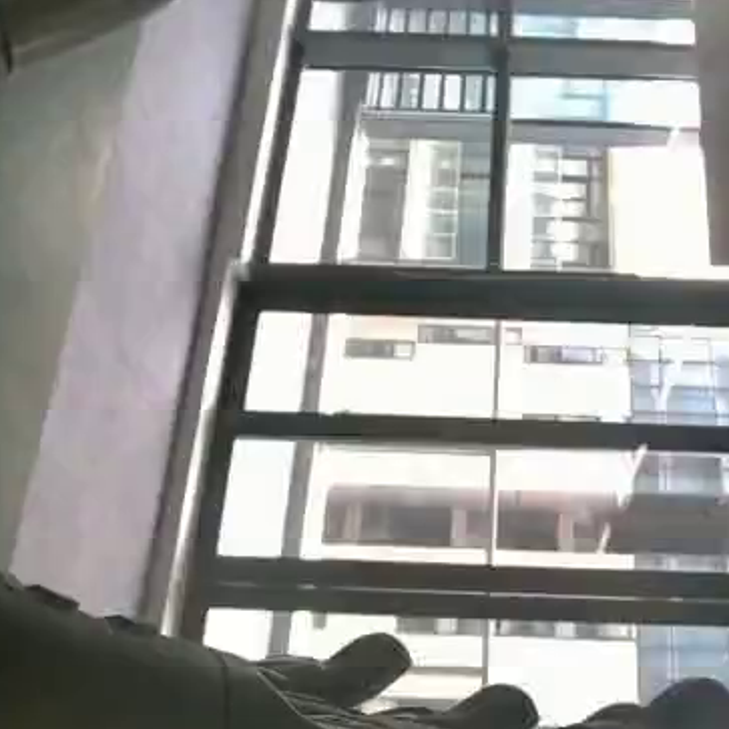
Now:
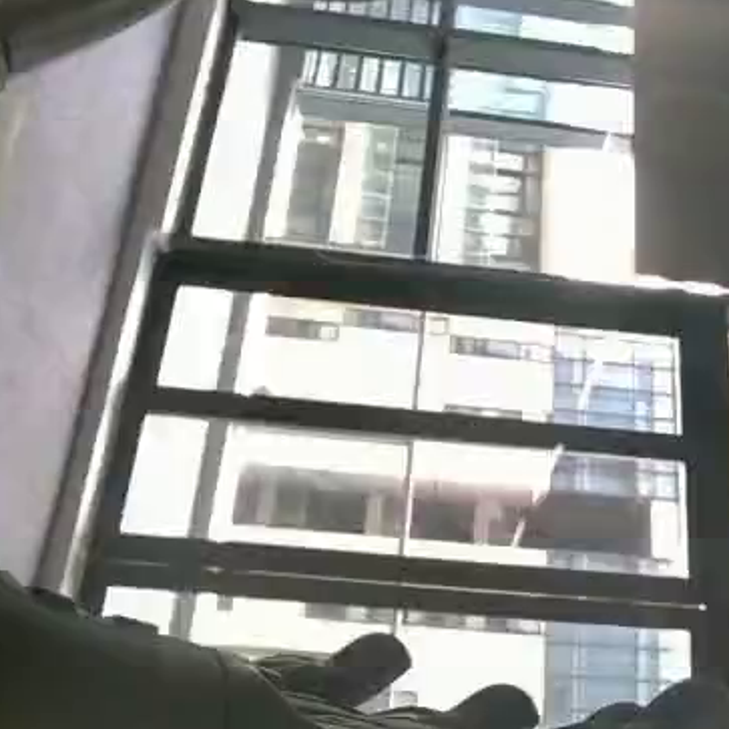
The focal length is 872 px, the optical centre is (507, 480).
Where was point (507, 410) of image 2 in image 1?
[585, 415]
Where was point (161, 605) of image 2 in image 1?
[259, 624]
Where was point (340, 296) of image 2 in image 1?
[414, 311]
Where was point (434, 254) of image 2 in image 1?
[504, 264]
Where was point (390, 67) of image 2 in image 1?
[452, 81]
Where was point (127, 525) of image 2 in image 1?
[223, 547]
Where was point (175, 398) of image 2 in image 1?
[262, 422]
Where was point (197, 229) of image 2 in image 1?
[274, 256]
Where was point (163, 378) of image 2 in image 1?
[250, 403]
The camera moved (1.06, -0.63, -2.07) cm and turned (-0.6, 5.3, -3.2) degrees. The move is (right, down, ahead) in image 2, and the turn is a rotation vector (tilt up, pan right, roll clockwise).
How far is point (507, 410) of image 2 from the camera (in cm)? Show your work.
Same point in image 1: (585, 415)
Lens distortion: small
Without the rotation = (585, 415) rotated by (0.6, -5.3, 3.2) degrees = (508, 408)
Shift in y = 408 - 410 = -2 px, too small to triangulate
Depth by eye ≈ 305.9 cm
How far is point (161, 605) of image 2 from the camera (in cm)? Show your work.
Same point in image 1: (259, 624)
Lens distortion: small
Without the rotation = (259, 624) rotated by (0.6, -5.3, 3.2) degrees = (162, 602)
Shift in y = 602 - 605 = -3 px, too small to triangulate
Depth by eye ≈ 278.4 cm
